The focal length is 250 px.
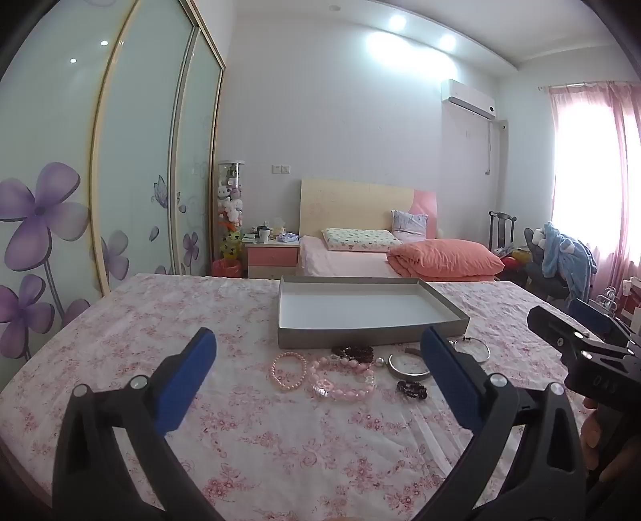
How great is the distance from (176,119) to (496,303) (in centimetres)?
188.3

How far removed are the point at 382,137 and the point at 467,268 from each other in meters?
1.678

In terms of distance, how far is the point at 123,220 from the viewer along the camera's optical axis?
893 millimetres

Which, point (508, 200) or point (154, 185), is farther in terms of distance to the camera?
point (508, 200)

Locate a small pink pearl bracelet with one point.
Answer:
[289, 371]

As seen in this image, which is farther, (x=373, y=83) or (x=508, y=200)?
(x=508, y=200)

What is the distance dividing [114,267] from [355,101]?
2.502 meters

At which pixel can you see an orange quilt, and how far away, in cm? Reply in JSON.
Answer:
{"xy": [445, 259], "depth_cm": 133.4}

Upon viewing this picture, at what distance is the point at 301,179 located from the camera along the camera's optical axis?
2316 mm

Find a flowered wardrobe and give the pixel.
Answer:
[80, 180]

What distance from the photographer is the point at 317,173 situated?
2.328 metres

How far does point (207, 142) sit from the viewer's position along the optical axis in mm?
1930

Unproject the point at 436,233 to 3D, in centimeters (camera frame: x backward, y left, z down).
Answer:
(-257.6, -133.2, -32.7)

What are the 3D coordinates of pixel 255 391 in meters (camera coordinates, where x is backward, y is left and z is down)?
(-0.252, 0.075, 0.151)

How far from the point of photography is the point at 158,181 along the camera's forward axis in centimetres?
120.0

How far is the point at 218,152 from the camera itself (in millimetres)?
2125

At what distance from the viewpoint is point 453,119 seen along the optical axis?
90.62 inches

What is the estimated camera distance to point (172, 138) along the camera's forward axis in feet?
4.115

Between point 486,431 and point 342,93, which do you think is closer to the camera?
point 486,431

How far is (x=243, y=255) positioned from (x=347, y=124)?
166.3 cm
